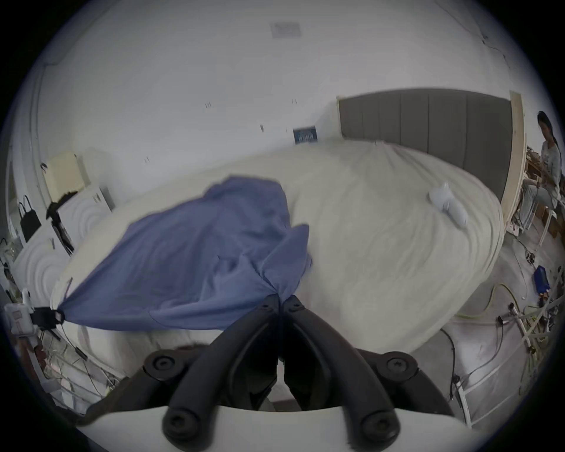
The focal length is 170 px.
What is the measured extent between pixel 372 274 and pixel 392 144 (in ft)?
2.296

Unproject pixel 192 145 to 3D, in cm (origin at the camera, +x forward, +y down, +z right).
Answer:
(105.2, -60.8, -67.7)

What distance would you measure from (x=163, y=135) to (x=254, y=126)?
724mm

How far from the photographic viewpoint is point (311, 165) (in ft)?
1.891

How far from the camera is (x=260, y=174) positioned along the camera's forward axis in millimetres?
620

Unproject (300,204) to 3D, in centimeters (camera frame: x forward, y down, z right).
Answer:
(38.2, -5.0, 4.2)

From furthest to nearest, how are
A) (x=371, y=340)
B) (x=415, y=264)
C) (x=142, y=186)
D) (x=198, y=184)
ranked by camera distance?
(x=142, y=186), (x=198, y=184), (x=415, y=264), (x=371, y=340)

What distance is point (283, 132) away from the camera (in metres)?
1.124

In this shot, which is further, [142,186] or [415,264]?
[142,186]

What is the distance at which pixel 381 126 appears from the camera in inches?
24.87

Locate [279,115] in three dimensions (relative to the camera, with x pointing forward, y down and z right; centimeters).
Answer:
(104.9, -80.6, -2.5)

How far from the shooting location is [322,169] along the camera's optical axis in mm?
524

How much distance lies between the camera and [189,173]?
115.9cm

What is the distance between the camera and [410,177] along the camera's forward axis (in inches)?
15.09

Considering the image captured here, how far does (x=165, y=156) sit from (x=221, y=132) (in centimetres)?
50.0

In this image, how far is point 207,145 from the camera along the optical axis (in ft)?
3.526

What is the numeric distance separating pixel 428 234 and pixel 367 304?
0.183 meters

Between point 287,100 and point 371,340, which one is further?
point 287,100

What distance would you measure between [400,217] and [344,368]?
0.326 meters

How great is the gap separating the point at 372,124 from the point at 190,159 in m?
1.253

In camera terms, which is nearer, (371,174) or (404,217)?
(404,217)

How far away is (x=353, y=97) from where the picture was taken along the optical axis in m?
0.763

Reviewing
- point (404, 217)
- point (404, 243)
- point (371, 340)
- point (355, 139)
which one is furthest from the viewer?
point (355, 139)
